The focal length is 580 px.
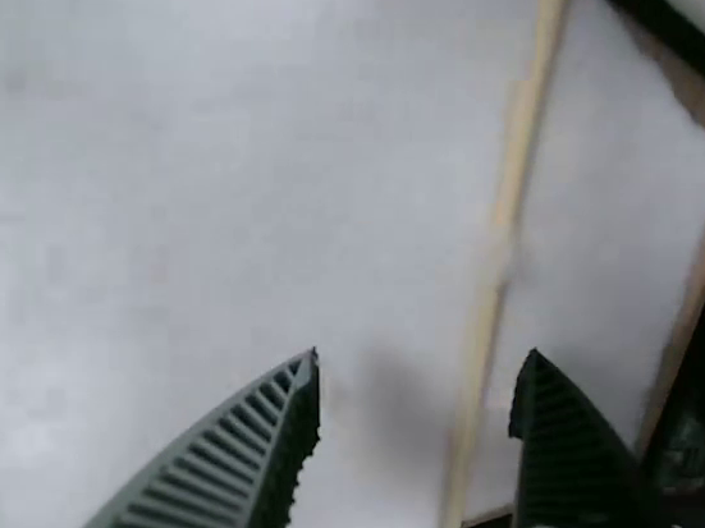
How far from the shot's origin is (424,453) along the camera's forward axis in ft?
0.55

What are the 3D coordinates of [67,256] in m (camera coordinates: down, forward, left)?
(-0.002, 0.144, 0.071)

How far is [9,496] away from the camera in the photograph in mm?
180

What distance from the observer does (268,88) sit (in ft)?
0.41

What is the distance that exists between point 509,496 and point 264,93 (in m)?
0.14

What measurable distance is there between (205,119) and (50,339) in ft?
0.25

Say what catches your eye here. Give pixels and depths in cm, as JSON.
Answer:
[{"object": "chopstick", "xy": [507, 239], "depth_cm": 14.0}]

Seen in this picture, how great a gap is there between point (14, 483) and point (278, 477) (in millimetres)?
127

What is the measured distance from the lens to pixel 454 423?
16.3 centimetres

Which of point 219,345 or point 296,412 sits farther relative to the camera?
point 219,345

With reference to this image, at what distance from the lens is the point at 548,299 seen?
0.482 feet

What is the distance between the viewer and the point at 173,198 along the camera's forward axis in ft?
0.45

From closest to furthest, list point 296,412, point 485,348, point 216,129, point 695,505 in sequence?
point 296,412, point 216,129, point 485,348, point 695,505

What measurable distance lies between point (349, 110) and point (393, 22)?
0.02 meters

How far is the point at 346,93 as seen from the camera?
126 millimetres

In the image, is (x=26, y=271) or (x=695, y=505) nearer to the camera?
(x=26, y=271)

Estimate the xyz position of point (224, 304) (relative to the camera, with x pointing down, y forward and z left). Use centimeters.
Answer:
(1.1, 14.9, 3.3)

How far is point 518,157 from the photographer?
0.13m
